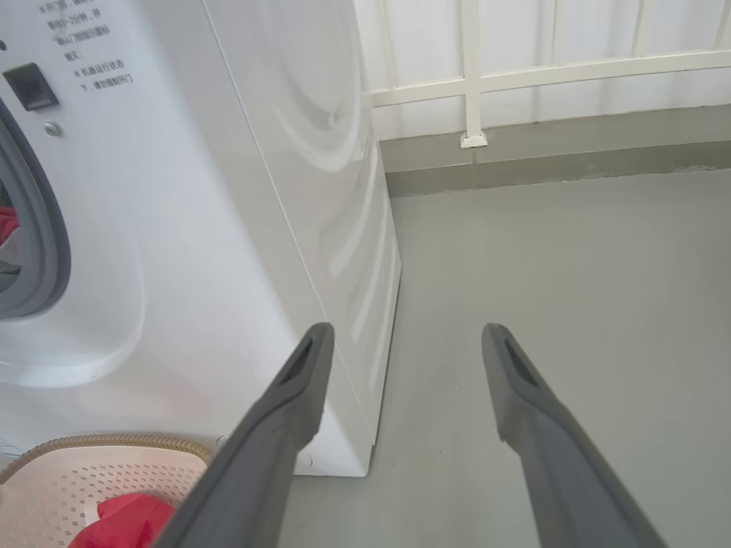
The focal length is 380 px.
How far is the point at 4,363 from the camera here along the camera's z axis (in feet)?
1.364

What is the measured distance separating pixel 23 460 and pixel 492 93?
1.299 metres

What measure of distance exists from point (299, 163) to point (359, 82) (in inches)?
11.59

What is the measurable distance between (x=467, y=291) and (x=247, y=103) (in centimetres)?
56.3

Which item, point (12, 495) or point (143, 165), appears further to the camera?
point (12, 495)

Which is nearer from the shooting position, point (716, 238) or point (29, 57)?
point (29, 57)

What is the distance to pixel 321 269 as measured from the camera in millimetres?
354

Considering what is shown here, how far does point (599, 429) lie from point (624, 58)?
39.32 inches

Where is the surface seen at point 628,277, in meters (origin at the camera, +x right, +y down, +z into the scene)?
(0.486, 0.005, 0.654)

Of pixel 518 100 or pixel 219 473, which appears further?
pixel 518 100

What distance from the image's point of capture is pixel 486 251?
0.812 m

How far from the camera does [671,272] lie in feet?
2.105

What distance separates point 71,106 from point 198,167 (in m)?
0.082

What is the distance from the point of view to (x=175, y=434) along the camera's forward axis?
1.420 ft

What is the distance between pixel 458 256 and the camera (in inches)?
32.19

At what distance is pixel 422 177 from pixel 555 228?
1.306 ft

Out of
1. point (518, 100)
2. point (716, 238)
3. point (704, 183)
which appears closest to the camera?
point (716, 238)

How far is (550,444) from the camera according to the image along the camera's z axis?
65mm

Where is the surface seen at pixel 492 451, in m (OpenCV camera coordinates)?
(0.164, 0.232, 0.459)

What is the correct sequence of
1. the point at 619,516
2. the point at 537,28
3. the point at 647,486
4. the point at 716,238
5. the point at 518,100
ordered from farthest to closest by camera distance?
the point at 518,100 → the point at 537,28 → the point at 716,238 → the point at 647,486 → the point at 619,516

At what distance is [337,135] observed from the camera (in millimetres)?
436

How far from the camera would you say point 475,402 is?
52.5 cm

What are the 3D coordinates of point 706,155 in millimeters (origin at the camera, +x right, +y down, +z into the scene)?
(848, -300, 871)
